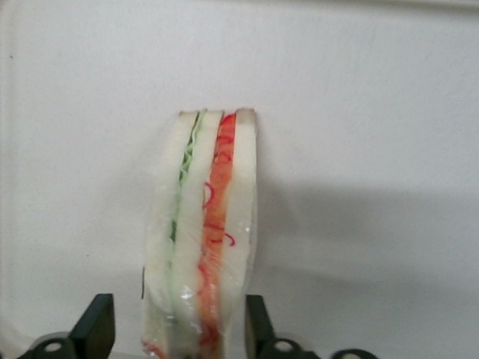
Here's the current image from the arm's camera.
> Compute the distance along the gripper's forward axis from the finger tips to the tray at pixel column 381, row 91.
About 2.7 in
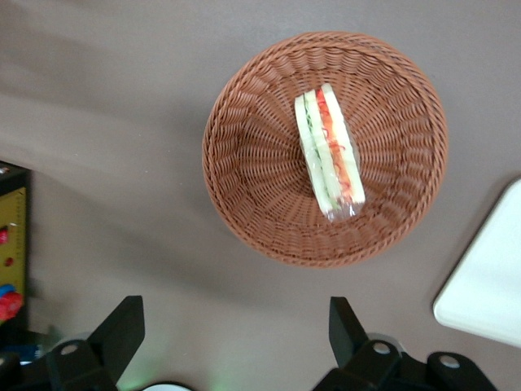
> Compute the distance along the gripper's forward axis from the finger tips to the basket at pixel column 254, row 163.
About 11.2 in
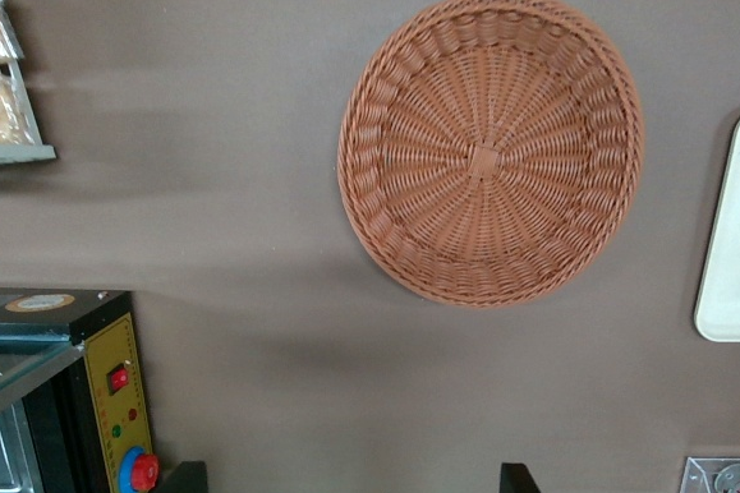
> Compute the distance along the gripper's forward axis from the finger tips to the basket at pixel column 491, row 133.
About 15.0 in
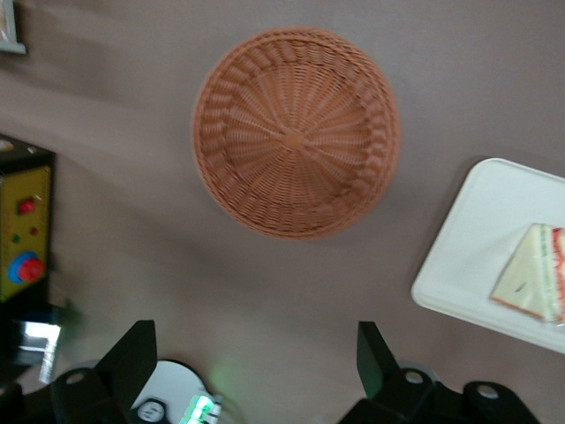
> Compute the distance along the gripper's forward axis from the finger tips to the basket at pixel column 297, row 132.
About 14.9 in
